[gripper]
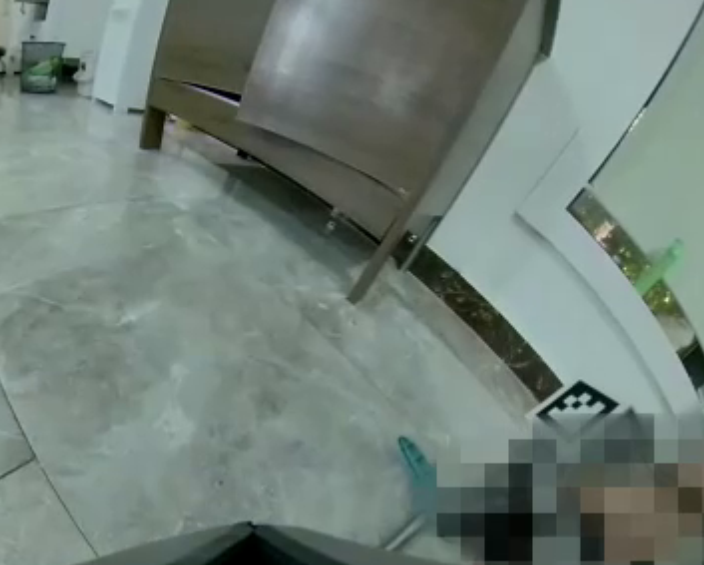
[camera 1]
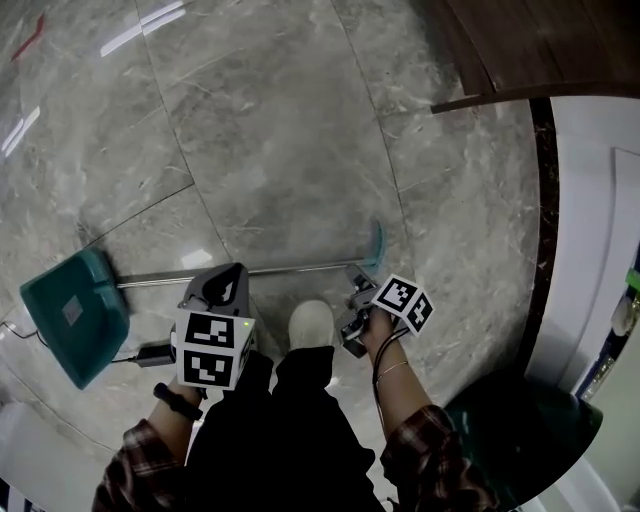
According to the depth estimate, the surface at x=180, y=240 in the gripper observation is 475mm from the camera.
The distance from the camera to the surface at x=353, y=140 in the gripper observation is 546mm.
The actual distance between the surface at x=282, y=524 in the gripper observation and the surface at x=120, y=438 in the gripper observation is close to 170mm.
